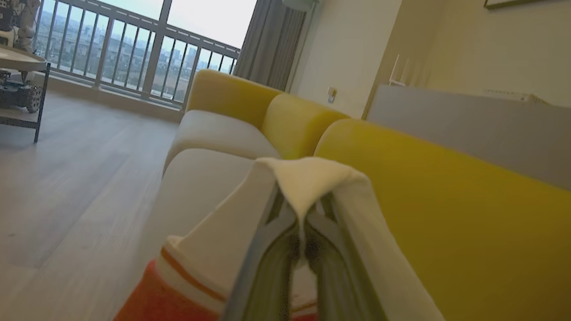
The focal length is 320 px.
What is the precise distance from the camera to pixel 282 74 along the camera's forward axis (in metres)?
3.409

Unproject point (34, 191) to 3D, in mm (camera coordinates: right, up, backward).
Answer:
(-1052, -129, -1355)

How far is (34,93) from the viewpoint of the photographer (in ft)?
7.018

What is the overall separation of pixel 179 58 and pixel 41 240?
2566 millimetres

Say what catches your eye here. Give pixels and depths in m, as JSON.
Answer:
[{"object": "yellow backrest", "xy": [499, 238], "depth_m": 0.596}]

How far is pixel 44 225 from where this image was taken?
3.846ft

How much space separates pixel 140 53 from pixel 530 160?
132.17 inches

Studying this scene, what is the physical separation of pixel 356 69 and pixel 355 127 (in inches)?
32.11

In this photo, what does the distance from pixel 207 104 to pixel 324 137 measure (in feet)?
4.406

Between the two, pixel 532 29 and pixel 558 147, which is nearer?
pixel 558 147

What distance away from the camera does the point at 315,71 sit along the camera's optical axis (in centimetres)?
264.4

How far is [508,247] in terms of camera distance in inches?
22.72

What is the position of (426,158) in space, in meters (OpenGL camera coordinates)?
(0.389, 0.006, -0.866)

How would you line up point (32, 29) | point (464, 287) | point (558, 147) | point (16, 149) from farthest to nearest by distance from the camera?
point (32, 29)
point (16, 149)
point (558, 147)
point (464, 287)

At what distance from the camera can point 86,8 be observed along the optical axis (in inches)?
115.76

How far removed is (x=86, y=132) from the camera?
7.260 ft

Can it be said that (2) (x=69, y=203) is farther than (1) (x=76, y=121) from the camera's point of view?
No

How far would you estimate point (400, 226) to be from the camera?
2.737 feet
